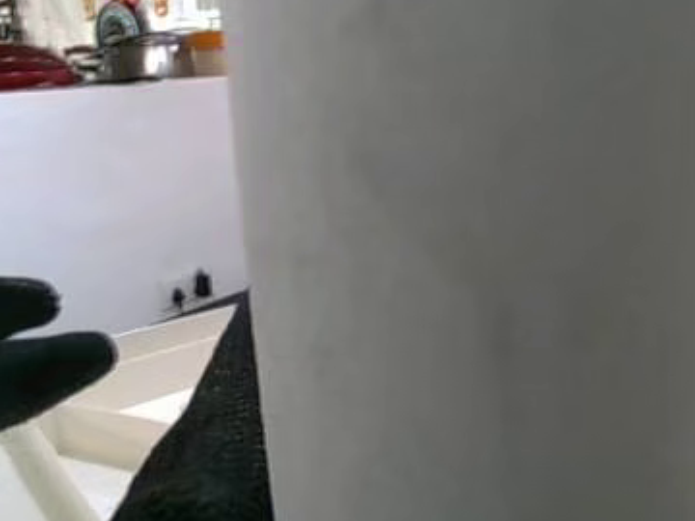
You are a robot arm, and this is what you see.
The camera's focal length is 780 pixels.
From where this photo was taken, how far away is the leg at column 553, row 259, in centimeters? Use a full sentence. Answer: The camera sees the leg at column 553, row 259 at a depth of 5.0 centimeters.
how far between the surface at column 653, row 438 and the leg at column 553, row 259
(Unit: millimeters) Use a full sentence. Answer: The actual distance between the surface at column 653, row 438 and the leg at column 553, row 259 is close to 15 millimeters.
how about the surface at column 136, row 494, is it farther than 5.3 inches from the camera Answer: no
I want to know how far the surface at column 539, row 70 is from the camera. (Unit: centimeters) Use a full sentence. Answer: The surface at column 539, row 70 has a depth from the camera of 4.7 centimeters.
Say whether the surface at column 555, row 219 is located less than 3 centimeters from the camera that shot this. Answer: no
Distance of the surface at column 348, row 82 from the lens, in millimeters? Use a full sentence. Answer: Relative to the camera, the surface at column 348, row 82 sits at a depth of 52 millimeters.
